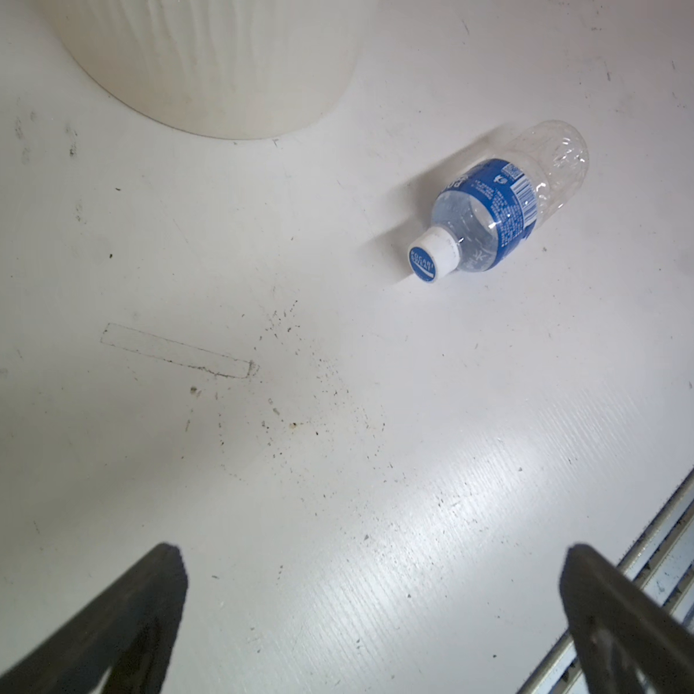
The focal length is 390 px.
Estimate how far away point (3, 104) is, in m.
0.24
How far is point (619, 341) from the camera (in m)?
0.34
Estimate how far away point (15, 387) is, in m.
0.21
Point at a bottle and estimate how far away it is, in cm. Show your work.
Pixel: (509, 194)
Edge pixels: (468, 170), (527, 236)
Apparent size = √((527 − 468)² + (236 − 170)²) = 89 px
True size ≈ 5.9 cm
Depth = focal length × true size ÷ apparent size = 390 × 5.9 ÷ 89 = 25.9 cm
